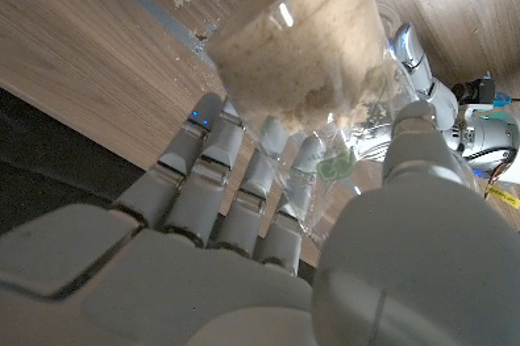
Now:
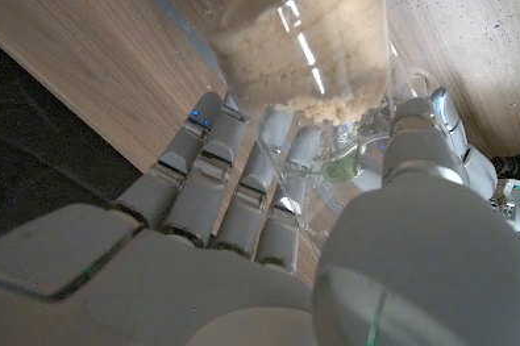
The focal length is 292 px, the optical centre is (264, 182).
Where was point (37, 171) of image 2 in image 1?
[15, 177]
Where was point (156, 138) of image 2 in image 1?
[132, 121]
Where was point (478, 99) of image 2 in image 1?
[442, 29]
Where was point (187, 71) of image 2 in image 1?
[152, 45]
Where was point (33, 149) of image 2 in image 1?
[5, 155]
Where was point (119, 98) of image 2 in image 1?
[83, 84]
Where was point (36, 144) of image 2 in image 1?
[6, 149]
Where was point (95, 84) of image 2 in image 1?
[54, 74]
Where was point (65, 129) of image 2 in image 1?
[32, 127]
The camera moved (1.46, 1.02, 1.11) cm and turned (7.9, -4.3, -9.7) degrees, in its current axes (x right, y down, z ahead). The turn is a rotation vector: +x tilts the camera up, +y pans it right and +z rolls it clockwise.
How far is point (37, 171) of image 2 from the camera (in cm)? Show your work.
In image 1: (15, 177)
Lens distortion: small
With the camera's turn undone = (15, 177) rotated by (-7.9, 4.3, 9.7) degrees = (52, 179)
Shift in x = 52 - 37 = 15 px
Pixels from centre = 52 - 264 = -212 px
Depth = (focal length * move right - pixels from centre * move ahead) / shift = (292 * 1.46 - (-212) * 1.11) / 15 = (426.32 - (-235.32)) / 15 = 661.64 / 15 = 44.1 cm
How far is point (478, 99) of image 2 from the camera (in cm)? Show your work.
In image 1: (442, 29)
Lens distortion: small, but non-square pixels can throw off triangulation
Estimated depth ~ 36.8 cm
